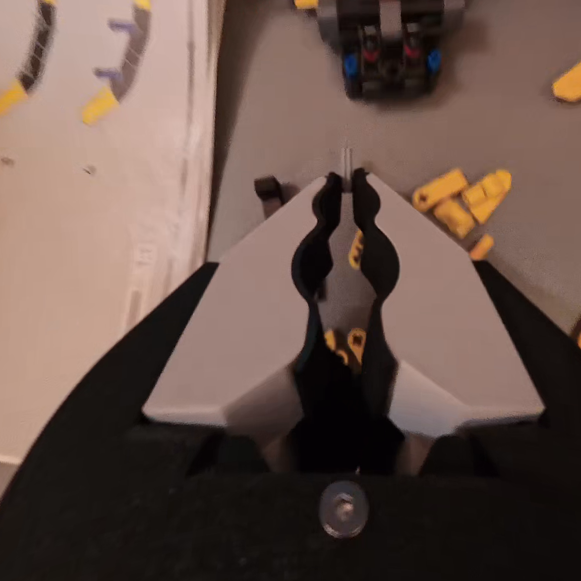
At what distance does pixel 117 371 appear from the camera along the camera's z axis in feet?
0.260

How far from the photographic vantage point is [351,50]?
0.494 ft

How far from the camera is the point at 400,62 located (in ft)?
0.461

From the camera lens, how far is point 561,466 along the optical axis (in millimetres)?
57

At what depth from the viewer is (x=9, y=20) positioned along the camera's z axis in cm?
17.5

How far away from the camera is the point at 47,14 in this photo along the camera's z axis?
17.0cm

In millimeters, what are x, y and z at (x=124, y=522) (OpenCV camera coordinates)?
(-18, 26, 57)

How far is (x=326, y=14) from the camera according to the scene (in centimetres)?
13.8

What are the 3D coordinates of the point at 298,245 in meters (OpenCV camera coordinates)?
(0.003, -0.013, 0.102)

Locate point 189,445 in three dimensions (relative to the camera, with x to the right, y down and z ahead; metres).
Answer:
(-0.014, 0.021, 0.068)

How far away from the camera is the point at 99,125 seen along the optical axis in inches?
7.10

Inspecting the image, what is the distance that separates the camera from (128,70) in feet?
0.558
